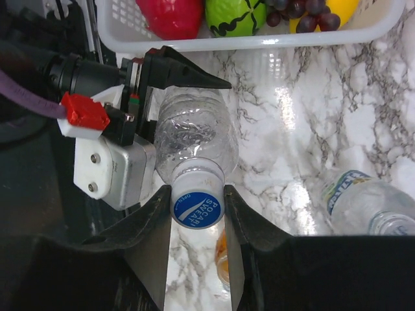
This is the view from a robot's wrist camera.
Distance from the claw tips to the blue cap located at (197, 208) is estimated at 2.1 cm.
